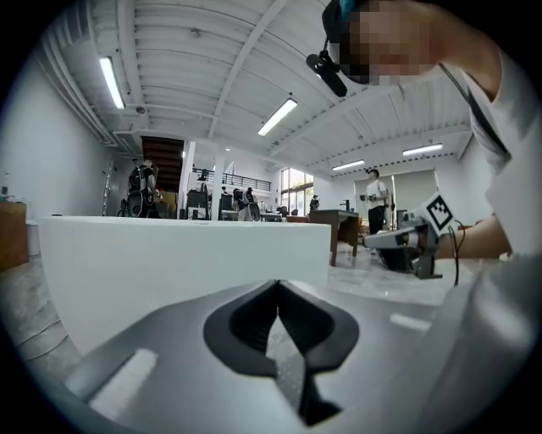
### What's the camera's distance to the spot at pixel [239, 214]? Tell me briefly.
Roughly 2.84 m from the viewpoint.

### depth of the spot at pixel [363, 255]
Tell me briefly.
1.93 m, roughly.

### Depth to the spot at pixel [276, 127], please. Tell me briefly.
Roughly 2.73 m.

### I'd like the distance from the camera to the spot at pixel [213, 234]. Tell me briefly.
The camera is 0.37 m from the spot at pixel [213, 234].

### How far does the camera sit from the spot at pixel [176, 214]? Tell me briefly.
Estimated at 2.61 m.

